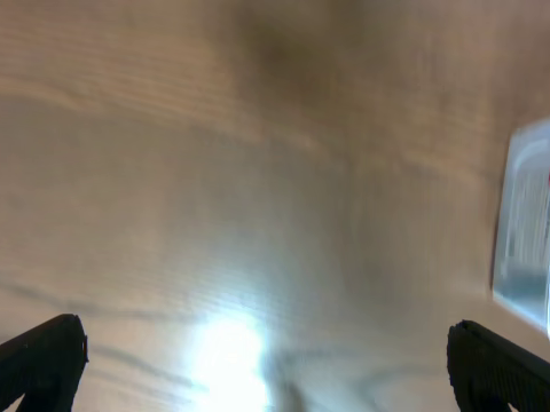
Taking depth into account, the surface at (329, 351) and the surface at (116, 358) are 8 inches apart.
The camera's distance to the surface at (329, 351) comes out to 14 inches.
The depth of the surface at (272, 378) is 14 inches.
The surface at (38, 212) and the surface at (165, 44) sit about 8 inches from each other.
Measured from the camera, the surface at (116, 358) is 14 inches away.
Relative to the camera, the surface at (382, 290) sits at a depth of 14 inches.
